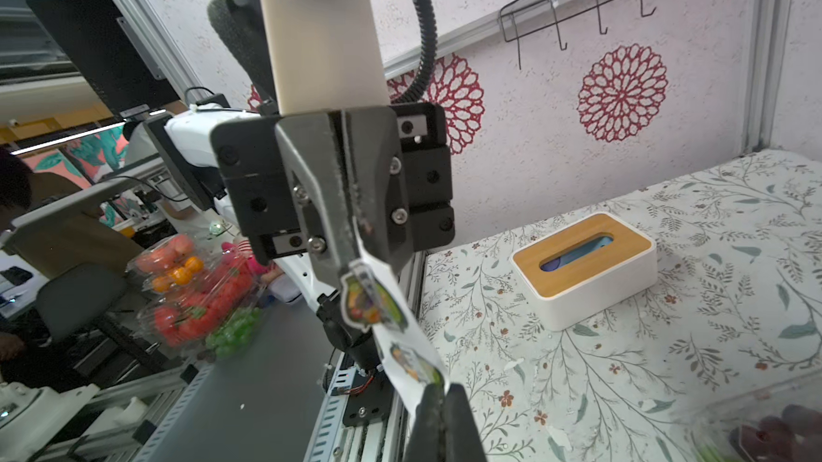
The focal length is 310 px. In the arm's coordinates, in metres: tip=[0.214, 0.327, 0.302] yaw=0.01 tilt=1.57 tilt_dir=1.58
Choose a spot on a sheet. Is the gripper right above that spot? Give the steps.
Sheet: pixel (384, 320)
Where the gripper would land: (446, 404)
Offset right in the picture ≈ -0.008 m
Offset up in the picture ≈ 0.004 m
Picture right, in the arm's axes = (cos(yaw), sin(yaw)) = (cos(0.01), sin(0.01)) = (1.000, 0.010)
Picture up, in the arm's axes = (-sin(yaw), cos(yaw)) = (-0.010, 1.000)
Move = offset right * picture right + offset up * picture up = -0.008 * (1.000, 0.010) + 0.004 * (-0.010, 1.000) = (-0.008, 0.004) m
Target = tip + move = (0.214, 0.327) + (-0.008, 0.004) = (0.206, 0.331) m
Length of the move = sqrt((-0.008)^2 + 0.004^2) = 0.009 m
Lined up (within 0.02 m)? 0.009 < 0.02, so yes
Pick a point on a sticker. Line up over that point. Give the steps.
Sticker: pixel (419, 370)
Where the gripper would land: (446, 404)
Offset right in the picture ≈ -0.005 m
Offset up in the picture ≈ 0.003 m
Picture right, in the arm's axes = (cos(yaw), sin(yaw)) = (cos(0.01), sin(0.01)) = (1.000, 0.010)
Picture up, in the arm's axes = (-sin(yaw), cos(yaw)) = (-0.010, 1.000)
Move = offset right * picture right + offset up * picture up = -0.005 * (1.000, 0.010) + 0.003 * (-0.010, 1.000) = (-0.005, 0.003) m
Target = tip + move = (0.214, 0.327) + (-0.005, 0.003) = (0.209, 0.330) m
Length of the move = sqrt((-0.005)^2 + 0.003^2) = 0.006 m
Lined up before the move (within 0.02 m)? 0.006 < 0.02, so yes
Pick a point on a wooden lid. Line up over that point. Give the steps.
Wooden lid: pixel (583, 267)
Where the gripper would land: (446, 404)
Offset right in the picture ≈ 0.129 m
Offset up in the picture ≈ 0.310 m
Picture right, in the arm's axes = (cos(yaw), sin(yaw)) = (cos(0.01), sin(0.01)) = (1.000, 0.010)
Picture up, in the arm's axes = (-sin(yaw), cos(yaw)) = (-0.010, 1.000)
Move = offset right * picture right + offset up * picture up = 0.129 * (1.000, 0.010) + 0.310 * (-0.010, 1.000) = (0.126, 0.311) m
Target = tip + move = (0.214, 0.327) + (0.126, 0.311) = (0.340, 0.638) m
Length of the move = sqrt(0.126^2 + 0.311^2) = 0.336 m
Lined up before the move (within 0.02 m)? 0.336 >= 0.02, so no
